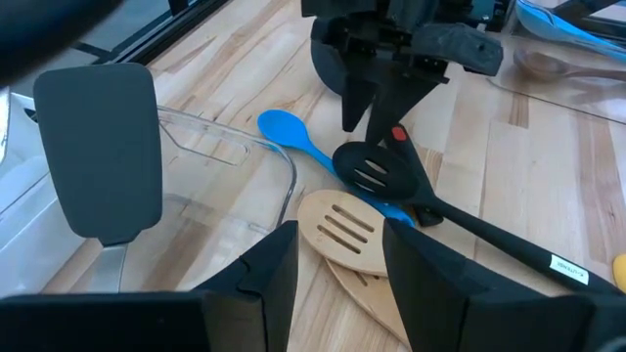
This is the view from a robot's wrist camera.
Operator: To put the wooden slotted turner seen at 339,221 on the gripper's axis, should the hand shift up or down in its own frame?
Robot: Down
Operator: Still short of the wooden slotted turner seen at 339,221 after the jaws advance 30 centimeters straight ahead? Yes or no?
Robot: No
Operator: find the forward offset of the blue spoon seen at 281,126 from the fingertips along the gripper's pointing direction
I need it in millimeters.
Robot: 248 millimeters
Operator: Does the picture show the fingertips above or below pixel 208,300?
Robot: Above
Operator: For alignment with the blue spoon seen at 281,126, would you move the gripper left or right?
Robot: Left
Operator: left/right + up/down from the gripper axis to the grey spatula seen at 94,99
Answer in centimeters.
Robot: 16.2 centimeters to the left, then 3.3 centimeters up
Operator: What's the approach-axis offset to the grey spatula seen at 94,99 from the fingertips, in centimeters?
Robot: 12.3 centimeters
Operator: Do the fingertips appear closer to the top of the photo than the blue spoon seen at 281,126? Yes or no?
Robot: No
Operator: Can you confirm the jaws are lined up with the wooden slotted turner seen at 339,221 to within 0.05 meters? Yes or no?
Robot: No
